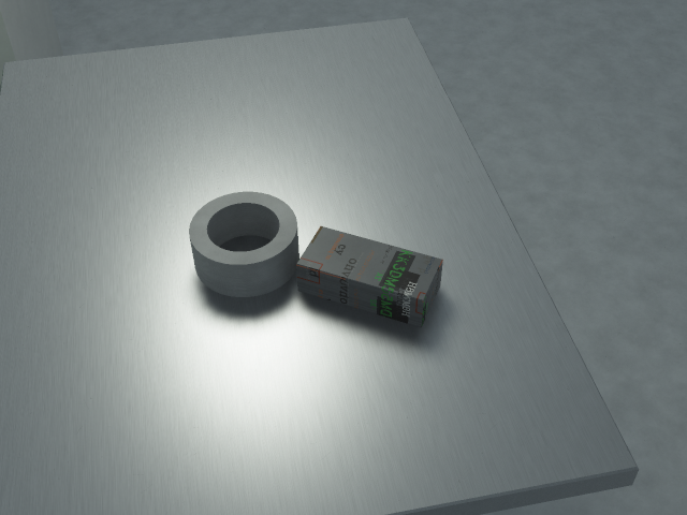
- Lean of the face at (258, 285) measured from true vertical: 0°
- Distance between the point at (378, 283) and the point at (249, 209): 178 mm
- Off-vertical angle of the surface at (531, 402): 90°
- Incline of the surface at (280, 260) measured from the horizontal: 89°
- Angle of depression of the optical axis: 45°
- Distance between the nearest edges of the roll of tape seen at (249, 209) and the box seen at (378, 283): 14 mm
